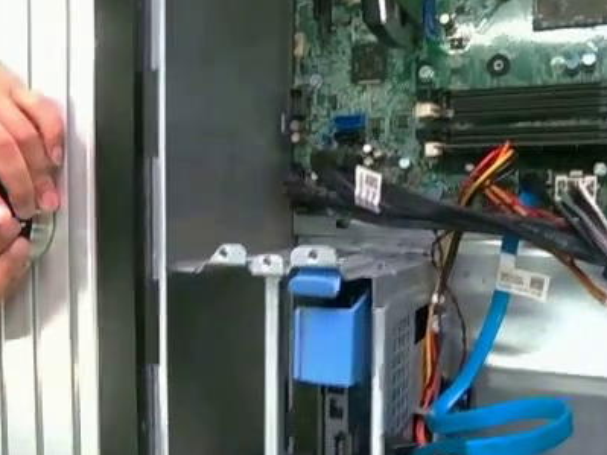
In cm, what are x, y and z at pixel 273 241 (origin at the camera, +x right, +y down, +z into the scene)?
(-1.7, 0.8, 34.8)

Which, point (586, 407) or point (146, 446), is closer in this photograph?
point (146, 446)

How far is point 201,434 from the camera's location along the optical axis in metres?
0.274

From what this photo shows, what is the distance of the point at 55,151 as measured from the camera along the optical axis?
0.452 meters

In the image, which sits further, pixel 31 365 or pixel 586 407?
pixel 31 365

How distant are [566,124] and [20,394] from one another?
45.2 cm

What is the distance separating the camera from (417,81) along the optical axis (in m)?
0.333

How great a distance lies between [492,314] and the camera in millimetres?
281

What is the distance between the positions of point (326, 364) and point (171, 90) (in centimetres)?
11.5

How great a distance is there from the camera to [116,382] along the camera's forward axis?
0.225 m

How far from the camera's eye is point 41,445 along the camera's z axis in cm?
49.1

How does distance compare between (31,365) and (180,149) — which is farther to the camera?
(31,365)

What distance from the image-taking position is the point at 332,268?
0.207 meters

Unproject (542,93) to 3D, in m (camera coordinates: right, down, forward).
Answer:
(0.121, -0.068, 0.301)

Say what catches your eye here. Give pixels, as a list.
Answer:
- blue cable (507, 449)

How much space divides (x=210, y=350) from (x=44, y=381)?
264 mm

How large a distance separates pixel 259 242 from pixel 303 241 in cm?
5.3

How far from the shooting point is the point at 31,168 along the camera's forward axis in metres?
0.439
